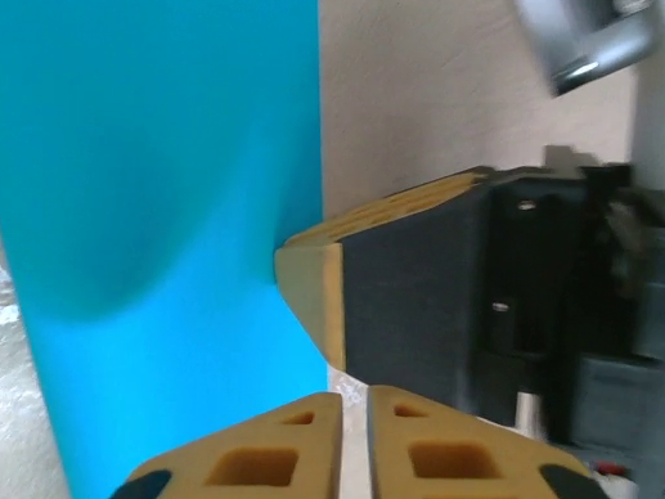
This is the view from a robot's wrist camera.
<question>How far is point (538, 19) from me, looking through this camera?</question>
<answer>About 4.2 inches from the camera.</answer>
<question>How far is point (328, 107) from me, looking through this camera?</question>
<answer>About 5.9 inches from the camera.</answer>
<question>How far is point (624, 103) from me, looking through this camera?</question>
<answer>About 9.5 inches from the camera.</answer>
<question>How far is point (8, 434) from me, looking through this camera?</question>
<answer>About 5.2 inches from the camera.</answer>
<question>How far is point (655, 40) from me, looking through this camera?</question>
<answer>About 3.7 inches from the camera.</answer>
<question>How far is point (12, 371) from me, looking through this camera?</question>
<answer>About 5.0 inches from the camera.</answer>
